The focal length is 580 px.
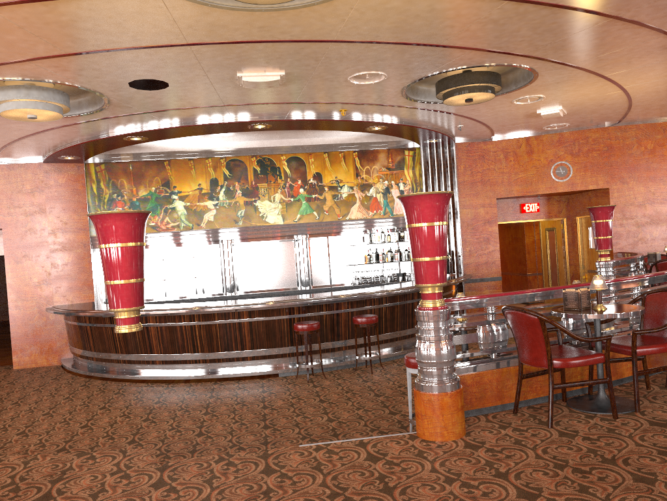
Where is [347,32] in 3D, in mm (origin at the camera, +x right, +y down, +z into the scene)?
(125, -2006, 5144)

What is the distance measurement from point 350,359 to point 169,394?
251cm

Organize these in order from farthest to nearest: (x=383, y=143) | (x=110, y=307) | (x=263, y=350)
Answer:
1. (x=383, y=143)
2. (x=263, y=350)
3. (x=110, y=307)

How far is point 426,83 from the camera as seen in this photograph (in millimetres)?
7746

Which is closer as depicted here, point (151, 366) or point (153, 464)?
point (153, 464)

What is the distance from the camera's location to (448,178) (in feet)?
36.4

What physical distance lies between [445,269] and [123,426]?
160 inches

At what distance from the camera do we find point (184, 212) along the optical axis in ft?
35.1

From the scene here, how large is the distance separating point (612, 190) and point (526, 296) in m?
7.21

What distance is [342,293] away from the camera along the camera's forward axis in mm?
8242

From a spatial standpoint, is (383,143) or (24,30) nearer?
(24,30)

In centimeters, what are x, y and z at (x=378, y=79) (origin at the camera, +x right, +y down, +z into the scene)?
(53, -207, 670)

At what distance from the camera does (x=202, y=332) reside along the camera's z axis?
8015 millimetres

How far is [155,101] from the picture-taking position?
22.7ft

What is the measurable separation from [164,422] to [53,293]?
205 inches

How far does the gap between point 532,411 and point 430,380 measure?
100cm

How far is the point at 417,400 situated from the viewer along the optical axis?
3858mm

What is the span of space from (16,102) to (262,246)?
5495mm

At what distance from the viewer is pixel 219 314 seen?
7958mm

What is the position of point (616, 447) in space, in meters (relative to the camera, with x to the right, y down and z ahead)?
(1.69, 1.13, 3.46)

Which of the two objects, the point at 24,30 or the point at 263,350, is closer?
the point at 24,30

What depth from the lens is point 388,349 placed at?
28.7 feet

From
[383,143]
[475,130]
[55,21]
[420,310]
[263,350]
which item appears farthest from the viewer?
[383,143]
